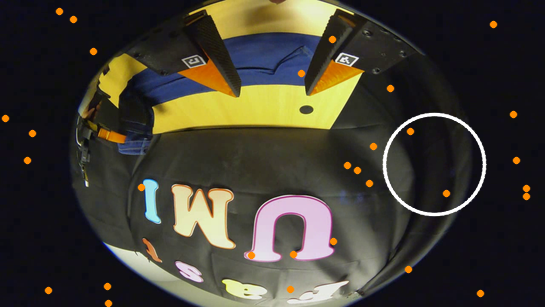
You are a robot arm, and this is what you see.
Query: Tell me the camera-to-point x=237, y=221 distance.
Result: 0.384m
